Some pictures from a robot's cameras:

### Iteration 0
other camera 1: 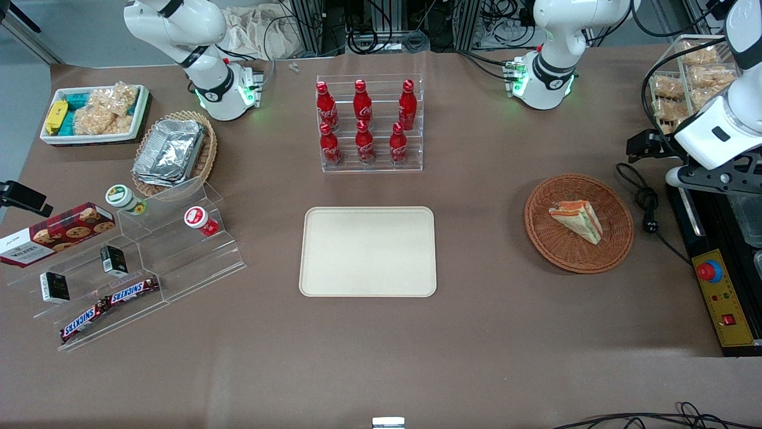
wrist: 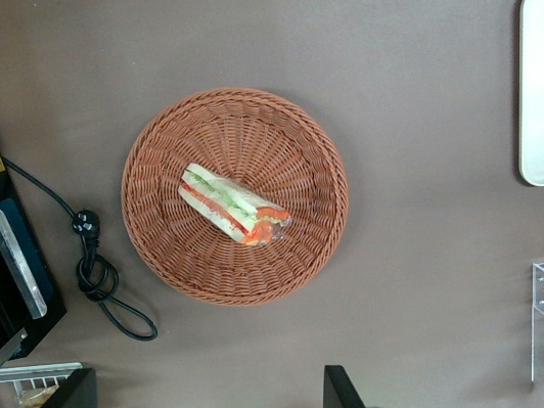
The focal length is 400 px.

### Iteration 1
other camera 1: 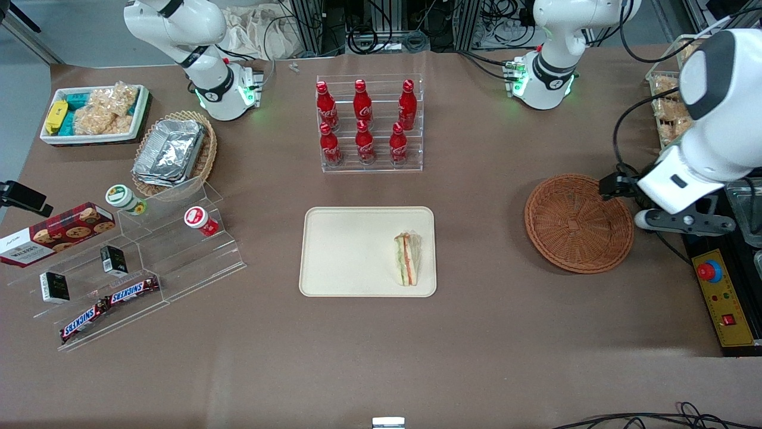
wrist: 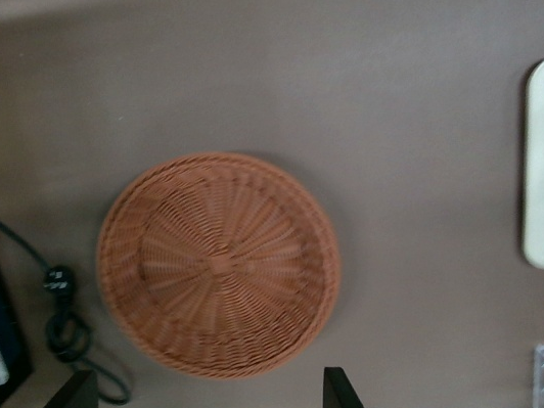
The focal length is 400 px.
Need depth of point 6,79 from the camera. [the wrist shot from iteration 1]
Point 6,79 sits about 482 mm away.

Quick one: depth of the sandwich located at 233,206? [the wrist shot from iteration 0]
About 462 mm from the camera.

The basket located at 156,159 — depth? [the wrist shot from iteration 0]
528 mm from the camera.

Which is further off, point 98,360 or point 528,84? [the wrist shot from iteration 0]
Farther: point 98,360

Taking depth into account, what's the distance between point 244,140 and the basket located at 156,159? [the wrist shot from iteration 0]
Looks like 120 mm.

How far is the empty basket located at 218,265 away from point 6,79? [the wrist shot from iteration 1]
Best guess: 347 mm.

